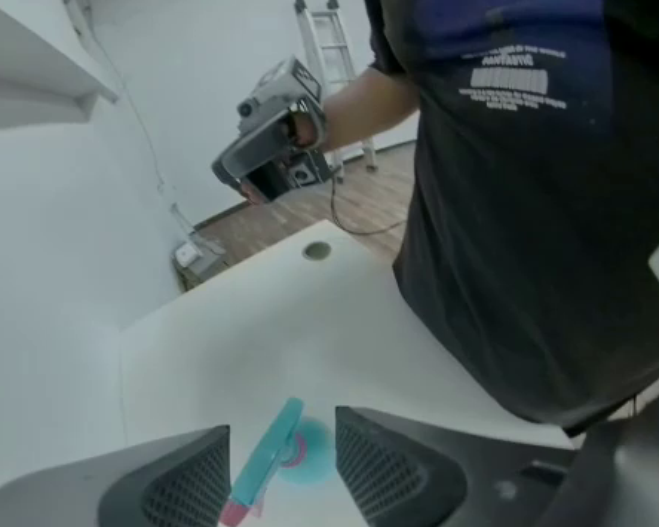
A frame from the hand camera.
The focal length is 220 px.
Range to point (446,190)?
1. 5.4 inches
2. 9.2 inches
2

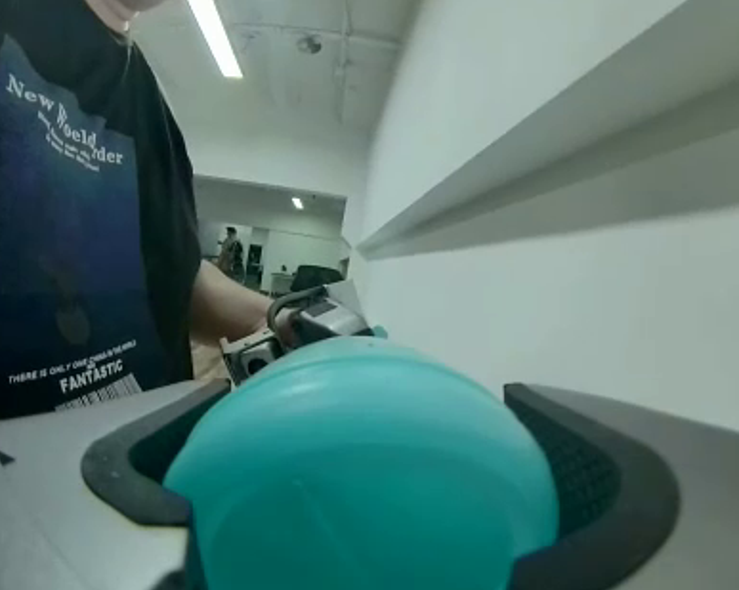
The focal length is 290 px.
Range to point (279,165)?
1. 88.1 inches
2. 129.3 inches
2

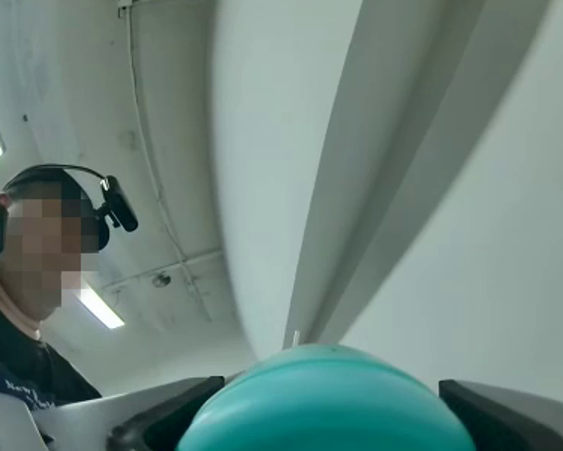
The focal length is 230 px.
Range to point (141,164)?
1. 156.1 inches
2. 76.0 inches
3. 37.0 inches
2

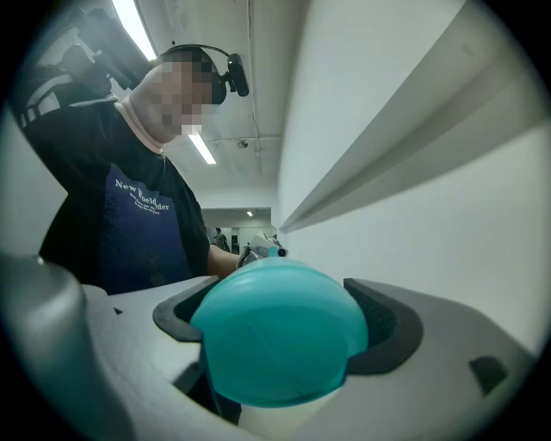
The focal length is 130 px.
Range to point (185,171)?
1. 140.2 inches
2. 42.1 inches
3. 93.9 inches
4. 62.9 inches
1

